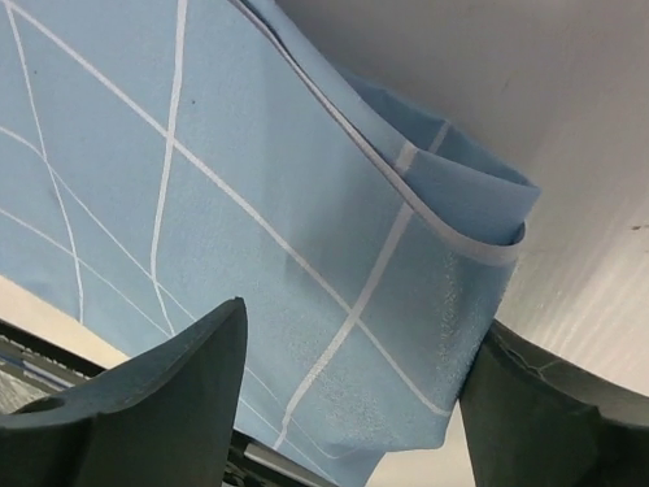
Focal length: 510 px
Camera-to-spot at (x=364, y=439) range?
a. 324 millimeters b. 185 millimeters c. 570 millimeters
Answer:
b. 185 millimeters
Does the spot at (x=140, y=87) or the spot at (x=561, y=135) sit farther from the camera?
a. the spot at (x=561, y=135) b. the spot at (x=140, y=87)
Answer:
b. the spot at (x=140, y=87)
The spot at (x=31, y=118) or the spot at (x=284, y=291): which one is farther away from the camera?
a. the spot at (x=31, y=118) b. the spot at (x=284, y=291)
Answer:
a. the spot at (x=31, y=118)
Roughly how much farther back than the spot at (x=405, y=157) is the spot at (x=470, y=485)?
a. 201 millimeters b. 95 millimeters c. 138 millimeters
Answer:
a. 201 millimeters
